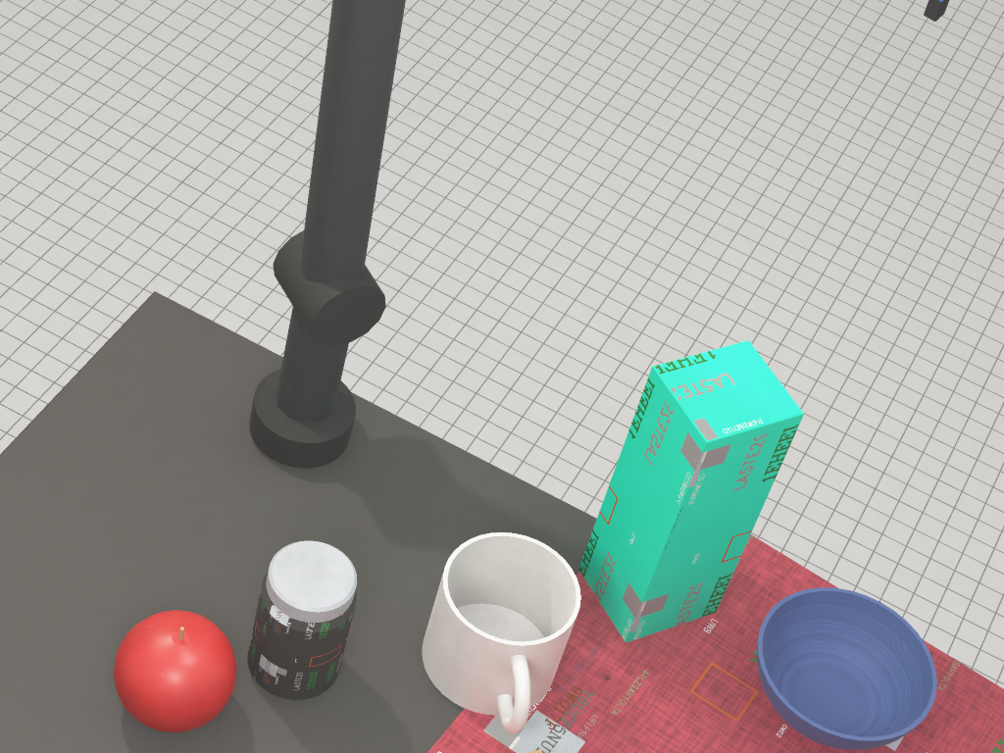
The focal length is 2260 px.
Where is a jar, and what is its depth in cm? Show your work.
Location: (302, 620)
Opposite edges: (256, 611), (348, 629)
Size in pixels = sqrt((348 - 256)^2 + (629 - 611)^2) = 94 px
Actual size ≈ 5.9 cm
Depth = focal length * actual size / size in pixels = 2260 * 5.9 / 94 = 141.9 cm
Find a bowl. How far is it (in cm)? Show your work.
Location: (844, 669)
Opposite edges: (777, 602), (907, 733)
Size in pixels = sqrt((907 - 777)^2 + (733 - 602)^2) = 185 px
Actual size ≈ 12.1 cm
Depth = focal length * actual size / size in pixels = 2260 * 12.1 / 185 = 147.8 cm
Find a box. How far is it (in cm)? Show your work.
Location: (688, 488)
Opposite edges: (617, 460), (755, 522)
Size in pixels = sqrt((755 - 617)^2 + (522 - 460)^2) = 151 px
Actual size ≈ 10.0 cm
Depth = focal length * actual size / size in pixels = 2260 * 10.0 / 151 = 149.7 cm
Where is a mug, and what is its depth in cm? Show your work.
Location: (506, 607)
Opposite edges: (467, 708), (530, 537)
Size in pixels = sqrt((530 - 467)^2 + (708 - 537)^2) = 182 px
Actual size ≈ 11.8 cm
Depth = focal length * actual size / size in pixels = 2260 * 11.8 / 182 = 146.5 cm
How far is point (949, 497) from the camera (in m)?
2.68
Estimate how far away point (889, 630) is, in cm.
154.1
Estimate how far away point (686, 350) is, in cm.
275.8
